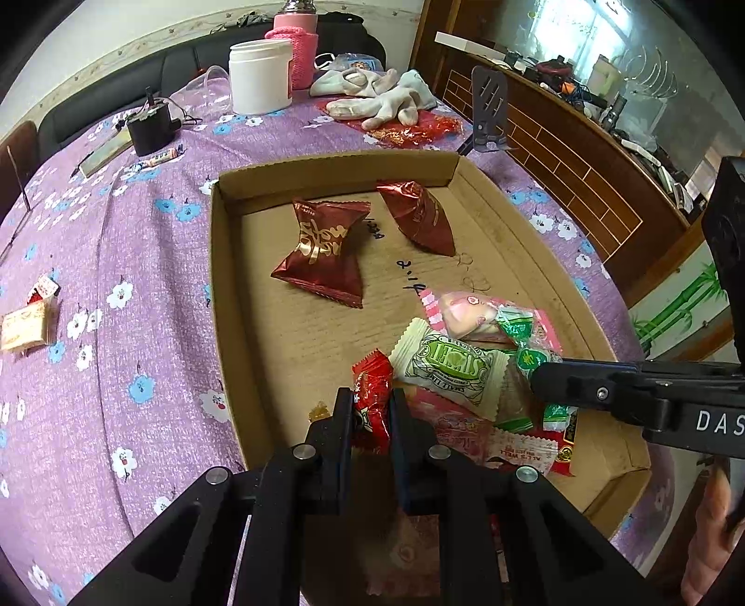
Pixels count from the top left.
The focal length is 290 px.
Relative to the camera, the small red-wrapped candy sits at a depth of 111 mm.
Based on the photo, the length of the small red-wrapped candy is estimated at 42 mm.
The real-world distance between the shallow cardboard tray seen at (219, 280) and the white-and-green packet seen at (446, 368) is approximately 119 mm.
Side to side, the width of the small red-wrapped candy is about 14 mm.
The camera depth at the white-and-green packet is 121 mm.
